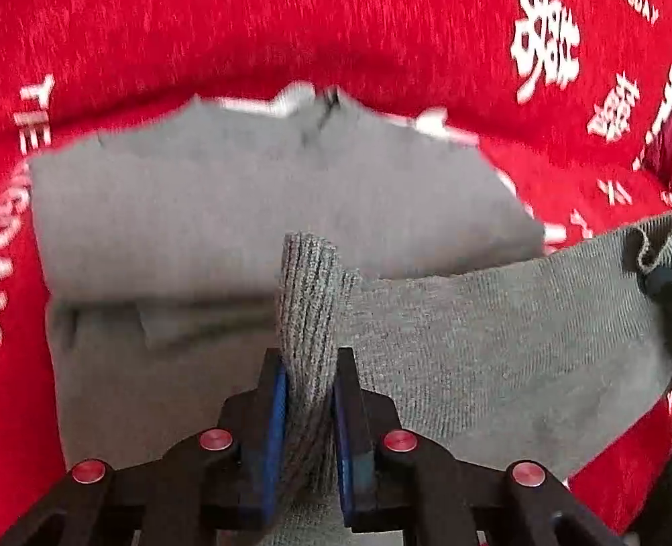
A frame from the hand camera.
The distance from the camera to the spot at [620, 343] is 22 centimetres.
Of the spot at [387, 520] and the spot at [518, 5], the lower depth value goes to the spot at [387, 520].
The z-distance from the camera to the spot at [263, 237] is 26 centimetres.
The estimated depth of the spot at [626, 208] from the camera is 64 centimetres.
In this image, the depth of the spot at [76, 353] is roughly 18 centimetres.
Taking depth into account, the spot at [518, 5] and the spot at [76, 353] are 56 centimetres apart.
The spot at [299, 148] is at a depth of 35 centimetres.
